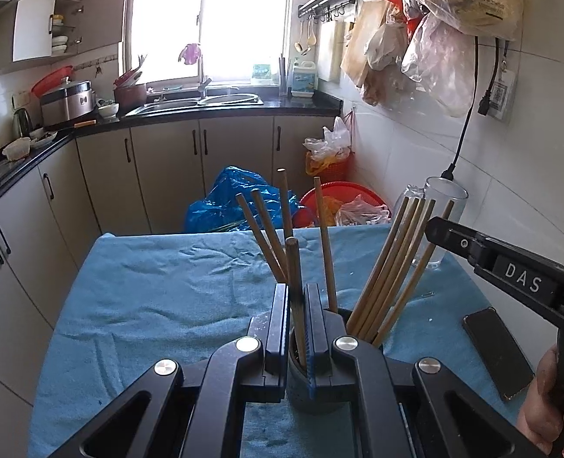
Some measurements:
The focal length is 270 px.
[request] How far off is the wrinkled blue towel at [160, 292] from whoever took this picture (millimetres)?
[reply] 368 millimetres
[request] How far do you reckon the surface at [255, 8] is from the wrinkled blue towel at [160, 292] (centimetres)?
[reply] 188.2 centimetres
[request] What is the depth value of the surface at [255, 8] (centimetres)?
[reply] 136.2 centimetres
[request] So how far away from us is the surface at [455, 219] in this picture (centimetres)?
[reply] 38.4 centimetres
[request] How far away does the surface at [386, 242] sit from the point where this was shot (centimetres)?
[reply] 22.3 centimetres
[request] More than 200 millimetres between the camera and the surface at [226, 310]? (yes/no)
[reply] yes
